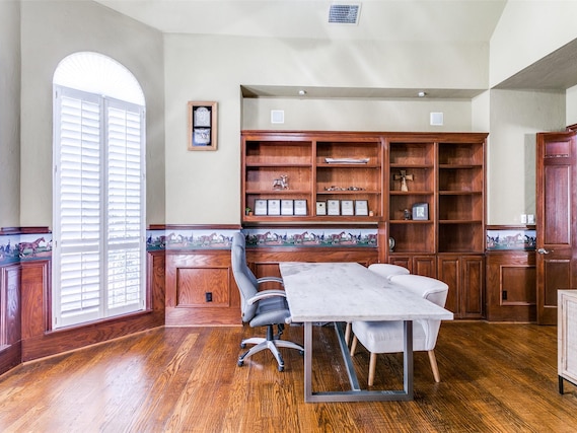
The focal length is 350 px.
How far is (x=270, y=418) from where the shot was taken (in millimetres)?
2220

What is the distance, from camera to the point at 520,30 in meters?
3.73

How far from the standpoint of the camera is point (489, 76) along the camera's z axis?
4227 millimetres

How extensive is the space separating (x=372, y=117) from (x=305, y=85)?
99cm

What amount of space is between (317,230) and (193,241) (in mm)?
1523

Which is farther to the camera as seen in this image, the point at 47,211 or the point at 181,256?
the point at 181,256

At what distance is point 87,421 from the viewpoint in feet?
7.29

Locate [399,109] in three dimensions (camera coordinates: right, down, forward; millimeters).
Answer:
(1418, -1381, 4542)

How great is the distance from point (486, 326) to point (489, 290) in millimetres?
416

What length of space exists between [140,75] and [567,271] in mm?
5235

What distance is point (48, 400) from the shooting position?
2457mm

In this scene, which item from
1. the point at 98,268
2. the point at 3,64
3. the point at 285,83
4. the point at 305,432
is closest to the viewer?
the point at 305,432

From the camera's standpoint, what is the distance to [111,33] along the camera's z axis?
3599mm

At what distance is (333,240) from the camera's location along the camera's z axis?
4453 millimetres

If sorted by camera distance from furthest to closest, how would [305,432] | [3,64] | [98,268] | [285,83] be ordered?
[285,83] > [98,268] > [3,64] > [305,432]

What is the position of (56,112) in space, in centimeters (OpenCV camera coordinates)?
(-214, -96, 321)

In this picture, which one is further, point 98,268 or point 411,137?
point 411,137

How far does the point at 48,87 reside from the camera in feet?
10.4

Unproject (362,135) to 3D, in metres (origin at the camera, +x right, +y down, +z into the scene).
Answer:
(0.88, -0.97, 4.22)

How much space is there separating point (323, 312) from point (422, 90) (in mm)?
3356

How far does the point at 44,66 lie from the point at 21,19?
1.32ft

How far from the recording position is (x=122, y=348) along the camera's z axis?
11.0ft

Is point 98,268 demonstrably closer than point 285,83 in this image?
Yes
